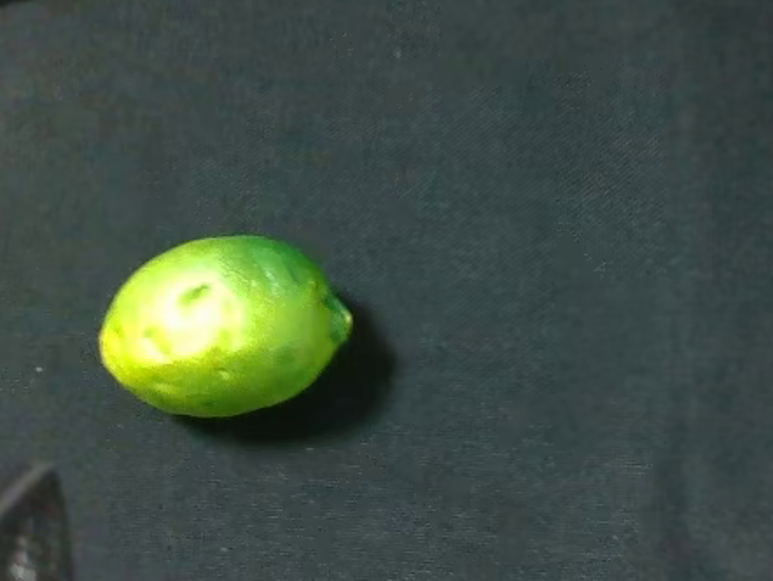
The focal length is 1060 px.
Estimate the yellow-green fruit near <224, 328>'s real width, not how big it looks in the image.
7 centimeters

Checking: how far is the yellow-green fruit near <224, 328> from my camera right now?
36 centimeters

